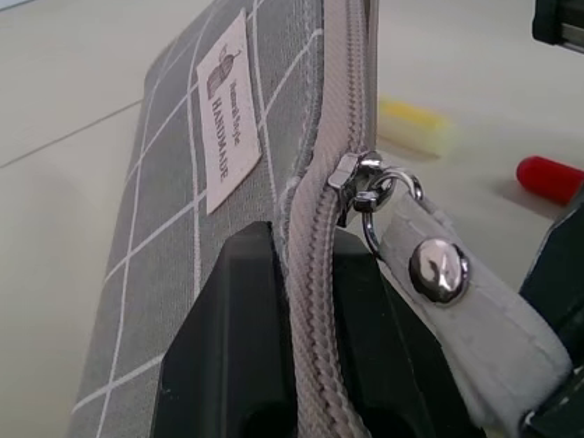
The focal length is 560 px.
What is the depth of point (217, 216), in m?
0.13
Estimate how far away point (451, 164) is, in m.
0.28
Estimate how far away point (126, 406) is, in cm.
12.7
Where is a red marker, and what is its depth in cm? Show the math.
Position in the image: (549, 181)
Endpoints: (540, 198), (555, 162)
Size in pixels = sqrt((555 - 540)^2 + (198 - 162)^2) = 39 px
Physical size ≈ 1.8 cm
Depth = focal length * physical size / size in pixels = 560 * 1.8 / 39 = 25.8 cm
